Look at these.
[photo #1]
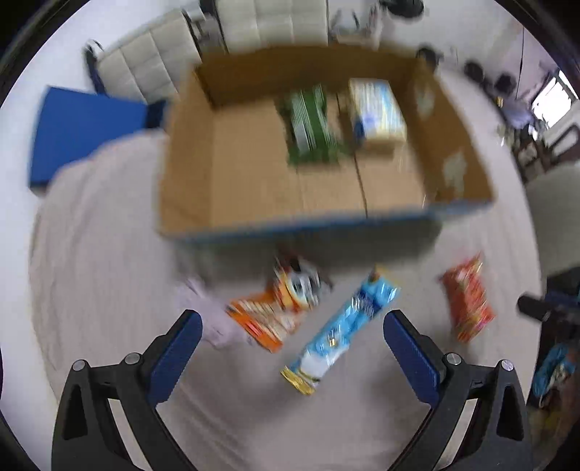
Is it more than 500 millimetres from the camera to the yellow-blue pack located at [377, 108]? no
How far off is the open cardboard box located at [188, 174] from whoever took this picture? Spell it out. two hundred twenty-nine millimetres
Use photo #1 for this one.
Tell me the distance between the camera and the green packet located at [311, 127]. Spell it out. two hundred forty-nine millimetres
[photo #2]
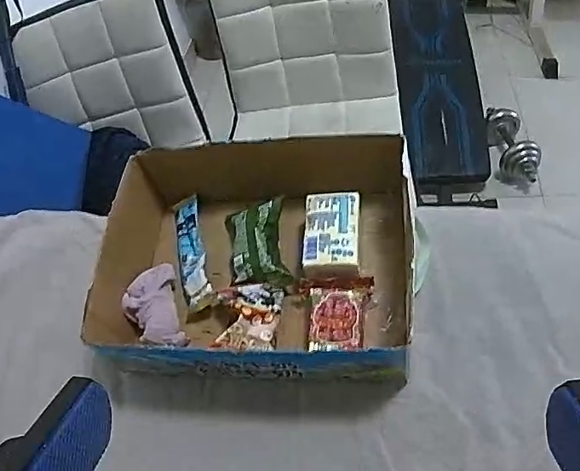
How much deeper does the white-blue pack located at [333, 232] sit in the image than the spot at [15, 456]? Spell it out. five hundred thirteen millimetres
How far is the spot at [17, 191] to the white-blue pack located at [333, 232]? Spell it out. seven hundred twenty-five millimetres
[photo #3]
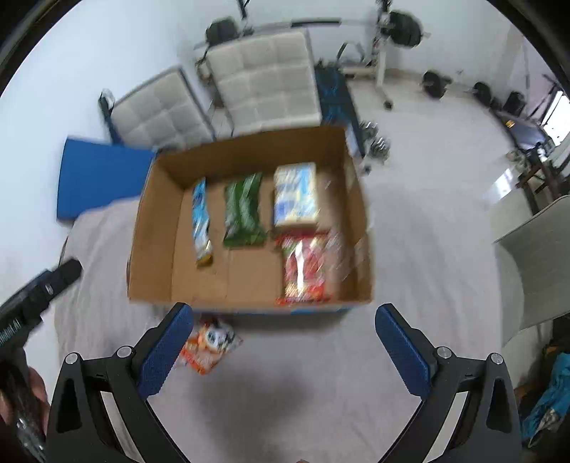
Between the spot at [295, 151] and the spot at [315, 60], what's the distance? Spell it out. one thousand seven hundred eighty-nine millimetres
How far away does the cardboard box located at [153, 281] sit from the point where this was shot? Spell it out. three hundred twenty-seven millimetres
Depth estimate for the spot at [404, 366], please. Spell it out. seventy millimetres
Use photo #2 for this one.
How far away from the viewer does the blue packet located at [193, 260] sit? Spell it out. six hundred fifty-one millimetres
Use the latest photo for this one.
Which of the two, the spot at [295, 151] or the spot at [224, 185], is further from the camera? the spot at [224, 185]
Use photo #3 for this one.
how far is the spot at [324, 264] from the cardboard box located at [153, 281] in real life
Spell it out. two hundred ninety millimetres
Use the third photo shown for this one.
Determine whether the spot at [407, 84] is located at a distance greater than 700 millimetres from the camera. yes
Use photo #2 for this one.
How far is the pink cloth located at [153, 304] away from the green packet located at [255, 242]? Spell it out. one hundred forty-three millimetres
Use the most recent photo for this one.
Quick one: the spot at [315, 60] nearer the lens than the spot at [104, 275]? no
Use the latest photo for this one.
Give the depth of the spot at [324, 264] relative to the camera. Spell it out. three hundred thirty-six millimetres
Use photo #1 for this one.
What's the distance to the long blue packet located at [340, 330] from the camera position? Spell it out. two hundred forty-one millimetres
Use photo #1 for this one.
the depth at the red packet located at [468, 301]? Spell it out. two hundred twenty-four millimetres
